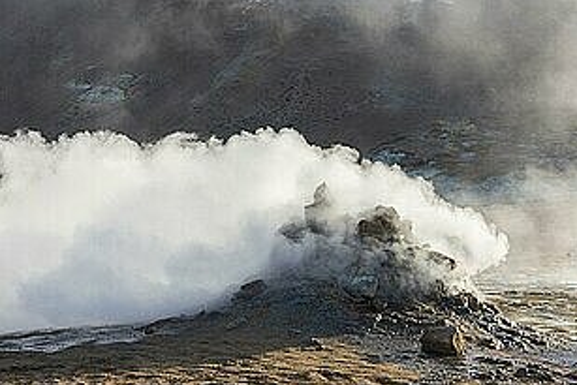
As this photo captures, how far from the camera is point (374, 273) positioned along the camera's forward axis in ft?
101

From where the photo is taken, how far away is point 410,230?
33.0 metres

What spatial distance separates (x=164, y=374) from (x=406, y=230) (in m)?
11.6

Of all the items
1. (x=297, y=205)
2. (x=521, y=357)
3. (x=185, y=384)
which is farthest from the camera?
(x=297, y=205)

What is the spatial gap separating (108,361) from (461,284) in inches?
432

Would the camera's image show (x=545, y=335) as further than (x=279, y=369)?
Yes

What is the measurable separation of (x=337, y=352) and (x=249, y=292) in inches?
211

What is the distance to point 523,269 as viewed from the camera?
185ft

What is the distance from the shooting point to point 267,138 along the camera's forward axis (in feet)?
159

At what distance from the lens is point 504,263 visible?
58.7m

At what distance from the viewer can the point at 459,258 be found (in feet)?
128

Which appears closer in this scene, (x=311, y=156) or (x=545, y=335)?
(x=545, y=335)

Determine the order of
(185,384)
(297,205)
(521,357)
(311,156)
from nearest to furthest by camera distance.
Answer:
(185,384), (521,357), (297,205), (311,156)

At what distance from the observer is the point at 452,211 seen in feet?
134

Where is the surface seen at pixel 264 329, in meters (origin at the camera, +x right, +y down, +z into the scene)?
(-0.62, 3.44, 28.56)

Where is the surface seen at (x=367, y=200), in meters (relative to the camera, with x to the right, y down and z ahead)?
(2.43, 0.23, 35.11)

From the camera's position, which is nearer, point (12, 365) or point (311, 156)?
point (12, 365)

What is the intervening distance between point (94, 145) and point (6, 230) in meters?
14.9

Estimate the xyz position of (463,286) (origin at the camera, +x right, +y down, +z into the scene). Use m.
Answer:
(4.74, 2.54, 31.15)

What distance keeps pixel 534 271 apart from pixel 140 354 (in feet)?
110

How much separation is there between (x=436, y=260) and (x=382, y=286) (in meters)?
1.90

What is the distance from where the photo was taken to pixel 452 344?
86.1 ft

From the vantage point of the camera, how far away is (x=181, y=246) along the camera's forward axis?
35.3m
